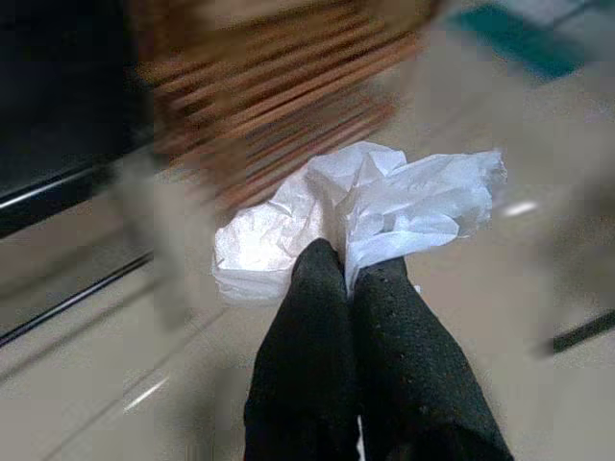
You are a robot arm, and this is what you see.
Of the crumpled white tissue at (364, 206) and the spot at (215, 84), which lies nearer to the camera? Don't guess: give "absent" if it isn't shown.
The crumpled white tissue at (364, 206)
